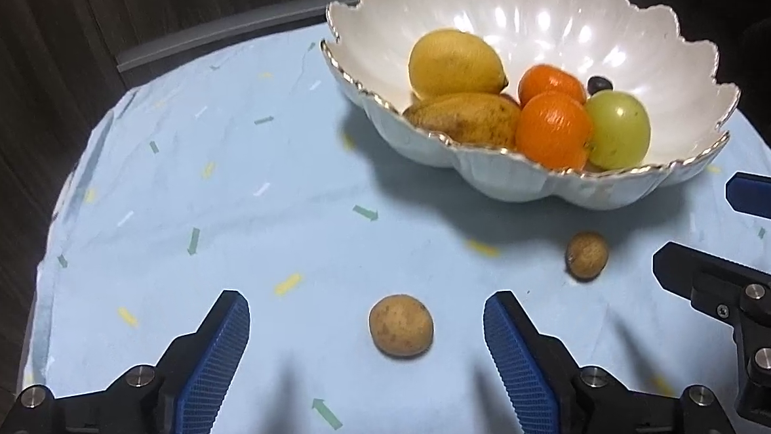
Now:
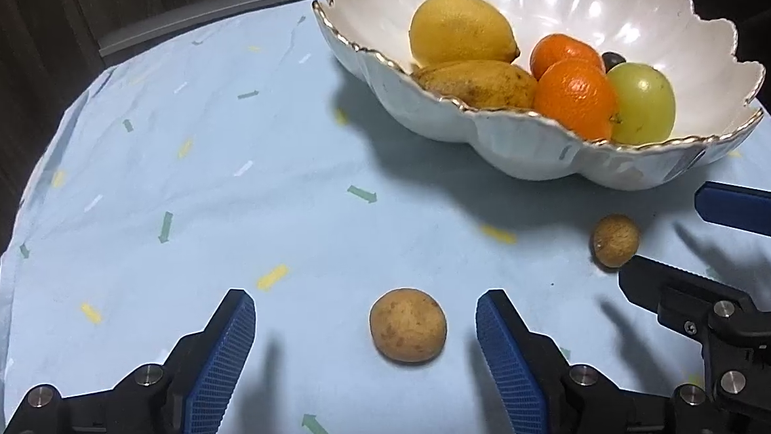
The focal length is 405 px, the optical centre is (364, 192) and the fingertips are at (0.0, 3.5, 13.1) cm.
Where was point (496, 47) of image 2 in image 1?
[485, 80]
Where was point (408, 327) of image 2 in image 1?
[400, 326]
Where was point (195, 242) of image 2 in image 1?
[220, 255]
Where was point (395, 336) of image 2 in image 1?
[388, 333]
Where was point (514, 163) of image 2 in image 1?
[493, 189]
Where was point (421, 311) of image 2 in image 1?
[411, 313]
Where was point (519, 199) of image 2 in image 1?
[503, 217]
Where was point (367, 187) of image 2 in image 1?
[370, 206]
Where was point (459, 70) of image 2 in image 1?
[449, 105]
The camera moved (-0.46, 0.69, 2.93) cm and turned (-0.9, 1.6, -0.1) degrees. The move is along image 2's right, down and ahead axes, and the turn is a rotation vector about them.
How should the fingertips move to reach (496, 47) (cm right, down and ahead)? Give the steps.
In image 1: (485, 80)
Lens distortion: too large to triangulate
Depth by eye ~ 19.9 cm
Right of the camera ~ 7.1 cm
Down from the camera ~ -7.8 cm
From the fingertips = (right, down, depth) - fingertips = (7.1, -7.8, 19.9) - (0.0, 3.5, 13.1) = (7.1, -11.3, 6.8) cm
Between the fingers? no
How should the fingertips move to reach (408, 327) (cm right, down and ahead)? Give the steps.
In image 1: (400, 326)
Lens distortion: small
Corrected for the turn = (400, 326) rotated by (0.9, -1.6, 0.1) degrees = (388, 319)
Disparity in x = 388 - 408 = -20 px
Pixels from centre = 388 - 364 = 24 px
Depth = (focal length * move right - pixels from centre * move ahead) / disparity = (405 * (-0.46) - 24 * 2.93) / (-20) = (-186.3 - 70.32) / (-20) = -256.62 / (-20) = 12.8 cm
Right of the camera ~ 1.4 cm
Down from the camera ~ 4.5 cm
From the fingertips = (right, down, depth) - fingertips = (1.4, 4.5, 12.8) - (0.0, 3.5, 13.1) = (1.4, 1.0, -0.3) cm
Between the fingers? yes
